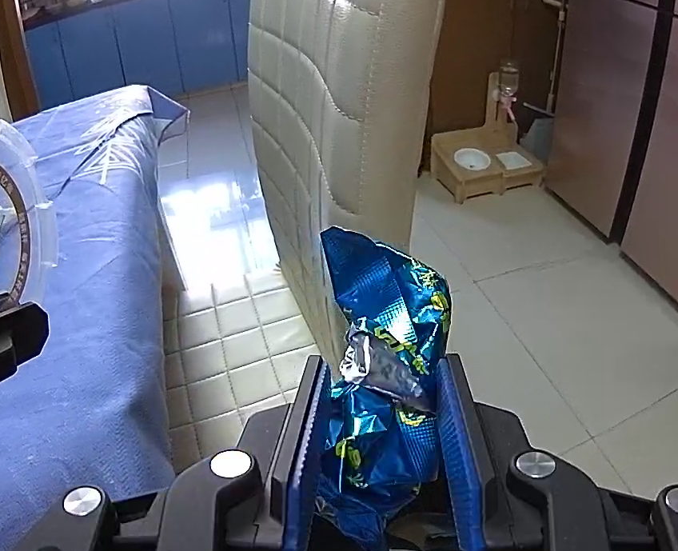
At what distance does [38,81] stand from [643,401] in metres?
3.522

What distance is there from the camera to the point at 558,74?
1.482m

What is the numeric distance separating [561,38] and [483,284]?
0.920 metres

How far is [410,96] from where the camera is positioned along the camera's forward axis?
27.7cm

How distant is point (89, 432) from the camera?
210 millimetres

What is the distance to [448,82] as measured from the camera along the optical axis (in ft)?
5.615

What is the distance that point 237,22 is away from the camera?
111.75 inches

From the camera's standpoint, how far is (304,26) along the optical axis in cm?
39.7

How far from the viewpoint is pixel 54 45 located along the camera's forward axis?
251.9 cm

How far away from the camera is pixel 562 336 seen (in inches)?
47.52

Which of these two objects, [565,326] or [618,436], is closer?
[618,436]

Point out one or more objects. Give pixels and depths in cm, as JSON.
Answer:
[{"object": "crumpled blue foil wrapper", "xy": [388, 368], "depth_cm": 11.8}]

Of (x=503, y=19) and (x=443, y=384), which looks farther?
(x=503, y=19)

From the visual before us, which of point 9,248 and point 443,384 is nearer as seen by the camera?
point 443,384

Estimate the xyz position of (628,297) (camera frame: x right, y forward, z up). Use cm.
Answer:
(85.4, 128.8, -7.1)

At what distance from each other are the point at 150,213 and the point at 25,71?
1.662 metres

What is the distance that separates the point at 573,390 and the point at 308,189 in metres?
0.921

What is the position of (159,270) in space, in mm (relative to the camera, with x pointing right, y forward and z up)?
(-148, 389, 3)
